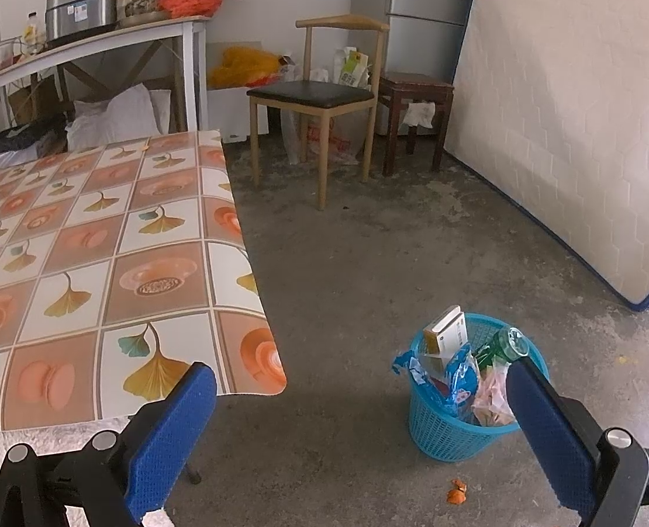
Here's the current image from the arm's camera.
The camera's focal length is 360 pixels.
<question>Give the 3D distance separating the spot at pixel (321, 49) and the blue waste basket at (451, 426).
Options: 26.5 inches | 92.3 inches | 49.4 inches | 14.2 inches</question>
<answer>92.3 inches</answer>
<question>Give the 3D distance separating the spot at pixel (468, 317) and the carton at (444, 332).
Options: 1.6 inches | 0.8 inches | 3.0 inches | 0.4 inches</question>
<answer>3.0 inches</answer>
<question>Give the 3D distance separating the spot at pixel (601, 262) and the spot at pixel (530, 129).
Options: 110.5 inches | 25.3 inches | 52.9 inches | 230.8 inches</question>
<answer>25.3 inches</answer>
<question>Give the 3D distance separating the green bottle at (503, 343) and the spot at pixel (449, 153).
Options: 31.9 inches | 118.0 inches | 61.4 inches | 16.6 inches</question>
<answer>61.4 inches</answer>
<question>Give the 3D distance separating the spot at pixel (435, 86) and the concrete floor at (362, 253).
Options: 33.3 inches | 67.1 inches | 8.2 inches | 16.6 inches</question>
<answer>33.3 inches</answer>
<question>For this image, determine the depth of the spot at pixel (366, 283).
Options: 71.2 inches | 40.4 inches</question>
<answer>40.4 inches</answer>
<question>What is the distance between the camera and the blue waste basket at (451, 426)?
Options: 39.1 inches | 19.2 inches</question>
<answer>19.2 inches</answer>
